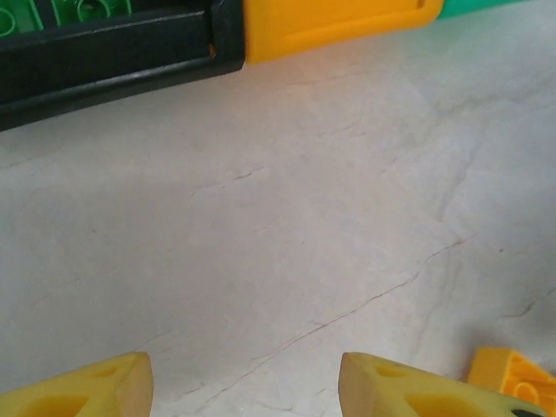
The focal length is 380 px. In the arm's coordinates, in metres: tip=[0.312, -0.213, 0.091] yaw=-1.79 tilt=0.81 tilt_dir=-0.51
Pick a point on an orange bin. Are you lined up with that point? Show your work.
Orange bin: pixel (281, 28)
Where the gripper would land if it went straight down: (197, 366)
Offset right in the picture ≈ 0.025 m
Offset up in the picture ≈ 0.140 m
Picture right, in the arm's axes = (cos(yaw), sin(yaw)) = (cos(-1.79), sin(-1.79)) = (-0.217, -0.976)
Picture up, in the arm's axes = (-sin(yaw), cos(yaw)) = (0.976, -0.217)
Move = offset right * picture right + offset up * picture up = 0.025 * (-0.217, -0.976) + 0.140 * (0.976, -0.217) = (0.131, -0.055) m
New position = tip + move = (0.312, -0.213) + (0.131, -0.055) = (0.443, -0.268) m
Length of the move = sqrt(0.131^2 + (-0.055)^2) = 0.142 m
Lined up (within 0.02 m)? 0.142 >= 0.02, so no
